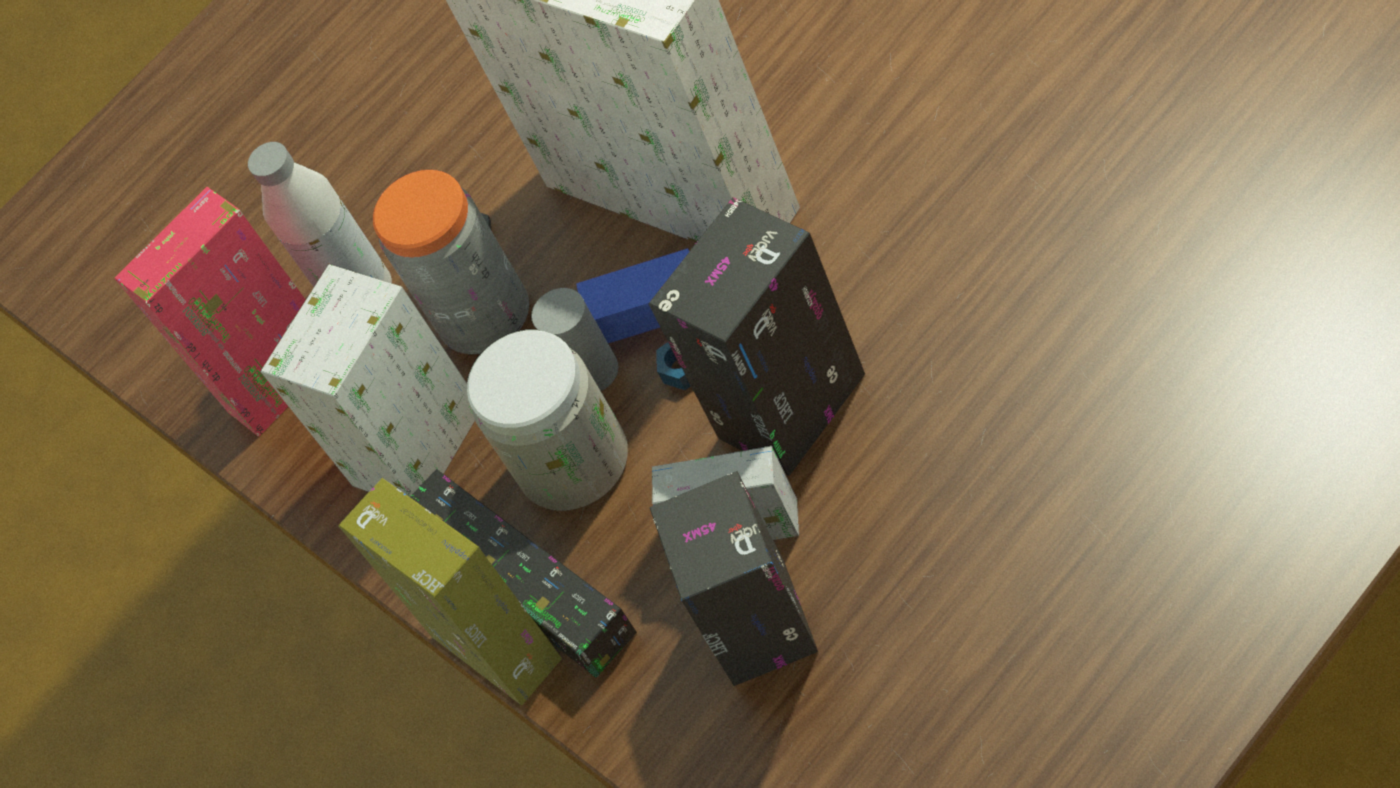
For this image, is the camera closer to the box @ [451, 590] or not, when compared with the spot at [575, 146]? Yes.
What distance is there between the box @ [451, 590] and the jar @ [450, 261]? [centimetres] 29 centimeters.
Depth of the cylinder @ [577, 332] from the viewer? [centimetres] 161 centimeters.
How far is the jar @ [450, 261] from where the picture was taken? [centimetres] 161 centimeters.
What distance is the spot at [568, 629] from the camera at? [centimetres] 152 centimeters.
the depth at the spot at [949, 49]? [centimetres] 175 centimeters.
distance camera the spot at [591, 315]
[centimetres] 162 centimeters.
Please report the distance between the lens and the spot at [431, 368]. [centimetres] 161 centimeters.
